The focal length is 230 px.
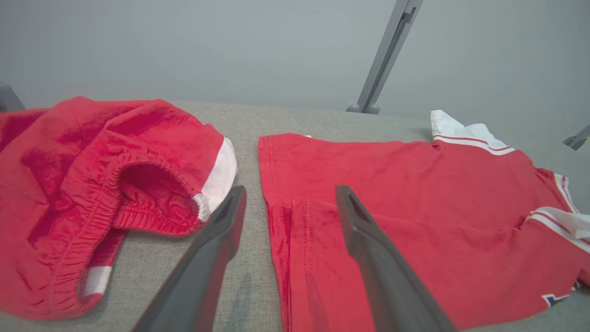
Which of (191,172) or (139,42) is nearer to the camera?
(191,172)

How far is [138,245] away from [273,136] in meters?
0.176

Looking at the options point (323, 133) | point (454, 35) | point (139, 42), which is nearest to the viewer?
point (323, 133)

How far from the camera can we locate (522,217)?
0.848 feet

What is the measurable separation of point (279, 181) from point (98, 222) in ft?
0.496

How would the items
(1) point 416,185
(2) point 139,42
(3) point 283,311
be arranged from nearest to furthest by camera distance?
(3) point 283,311 → (1) point 416,185 → (2) point 139,42

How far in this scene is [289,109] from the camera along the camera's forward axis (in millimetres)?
381

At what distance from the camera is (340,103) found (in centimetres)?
69.4

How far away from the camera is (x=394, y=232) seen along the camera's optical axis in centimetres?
21.1

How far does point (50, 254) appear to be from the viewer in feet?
0.433

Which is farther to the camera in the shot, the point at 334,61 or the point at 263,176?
the point at 334,61

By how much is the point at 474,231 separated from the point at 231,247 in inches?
9.75

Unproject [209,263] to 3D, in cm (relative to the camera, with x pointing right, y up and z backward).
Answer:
(-2.7, -2.7, -6.9)

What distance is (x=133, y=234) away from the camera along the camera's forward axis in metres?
0.179

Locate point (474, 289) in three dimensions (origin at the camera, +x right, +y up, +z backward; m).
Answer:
(0.150, -0.097, -0.187)

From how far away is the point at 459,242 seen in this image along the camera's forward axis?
215 millimetres

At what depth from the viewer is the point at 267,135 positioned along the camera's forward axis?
0.305 metres

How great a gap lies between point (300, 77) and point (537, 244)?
22.65 inches

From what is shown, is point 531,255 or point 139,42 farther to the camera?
point 139,42

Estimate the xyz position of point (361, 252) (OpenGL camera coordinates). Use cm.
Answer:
(2.2, -2.7, -7.7)

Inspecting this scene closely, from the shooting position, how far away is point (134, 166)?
0.161m

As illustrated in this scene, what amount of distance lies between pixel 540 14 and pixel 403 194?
0.758 meters

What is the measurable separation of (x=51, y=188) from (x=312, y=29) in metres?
0.570
